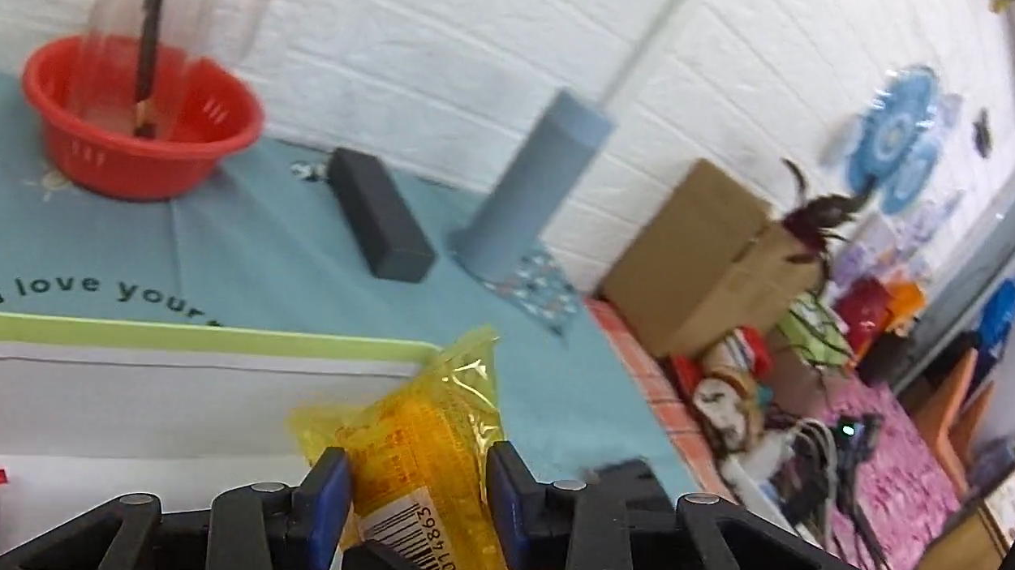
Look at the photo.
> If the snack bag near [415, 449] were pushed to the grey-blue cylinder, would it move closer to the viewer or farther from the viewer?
farther
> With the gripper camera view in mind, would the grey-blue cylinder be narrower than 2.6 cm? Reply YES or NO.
NO
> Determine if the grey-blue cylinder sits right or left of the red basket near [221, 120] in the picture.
right
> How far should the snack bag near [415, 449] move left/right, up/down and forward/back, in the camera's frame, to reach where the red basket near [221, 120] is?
left 16.4 cm, up 19.4 cm, forward 30.3 cm
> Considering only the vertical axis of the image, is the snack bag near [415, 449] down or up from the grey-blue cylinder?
down
